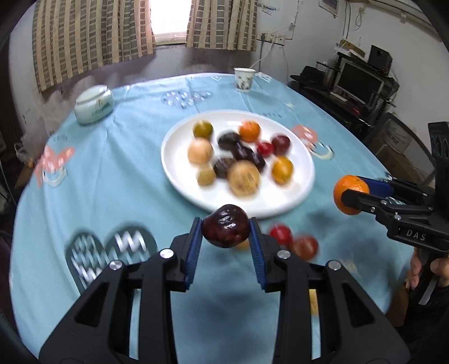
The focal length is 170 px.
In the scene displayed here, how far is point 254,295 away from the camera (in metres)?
0.158

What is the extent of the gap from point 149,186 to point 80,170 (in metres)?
0.172

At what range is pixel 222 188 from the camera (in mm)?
254

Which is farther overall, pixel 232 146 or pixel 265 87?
pixel 265 87

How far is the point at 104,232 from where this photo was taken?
0.614ft

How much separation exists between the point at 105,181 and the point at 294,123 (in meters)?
0.456

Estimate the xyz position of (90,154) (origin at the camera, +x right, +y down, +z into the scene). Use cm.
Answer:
(-28.6, -4.9, 28.6)

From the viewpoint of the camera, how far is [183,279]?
0.202 ft

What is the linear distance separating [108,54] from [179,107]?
0.739 m

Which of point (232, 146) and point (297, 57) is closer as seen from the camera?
point (232, 146)

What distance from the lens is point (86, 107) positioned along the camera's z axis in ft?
1.090

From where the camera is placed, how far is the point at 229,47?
81.5 cm

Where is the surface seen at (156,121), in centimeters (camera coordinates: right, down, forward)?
(-16.7, -13.7, 38.3)

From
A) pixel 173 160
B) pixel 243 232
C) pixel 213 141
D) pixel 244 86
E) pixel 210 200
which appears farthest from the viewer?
pixel 244 86

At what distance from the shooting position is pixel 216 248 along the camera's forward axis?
19.6cm

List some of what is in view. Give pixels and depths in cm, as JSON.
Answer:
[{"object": "plum", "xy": [225, 226], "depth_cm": 10.0}, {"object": "plate", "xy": [280, 209], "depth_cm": 20.3}]

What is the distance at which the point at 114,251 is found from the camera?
0.567 ft

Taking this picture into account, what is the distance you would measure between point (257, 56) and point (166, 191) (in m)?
1.278
